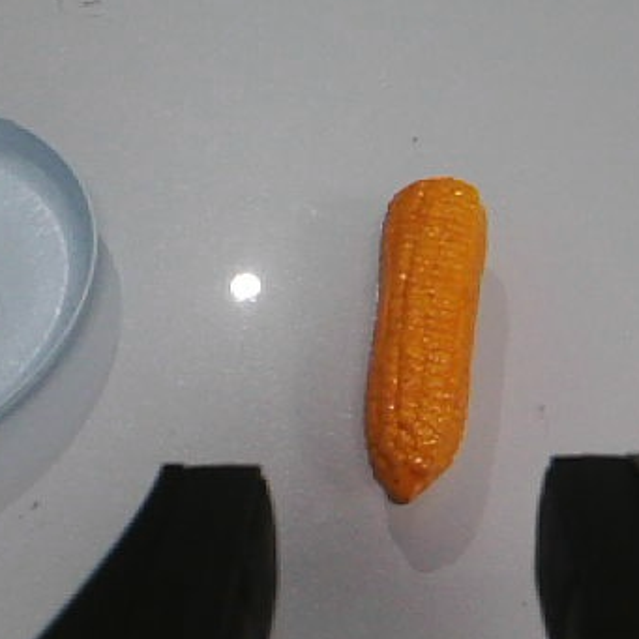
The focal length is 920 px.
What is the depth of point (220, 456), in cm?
36.6
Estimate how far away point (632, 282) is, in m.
0.40
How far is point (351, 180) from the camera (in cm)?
43.7
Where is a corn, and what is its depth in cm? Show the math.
Location: (433, 242)
Edges: (407, 502), (440, 179)
Size in pixels = sqrt((440 - 407)^2 + (502 - 179)^2) = 325 px
Physical size ≈ 13.1 cm
Distance = focal length * physical size / size in pixels = 920 * 13.1 / 325 = 37.1 cm
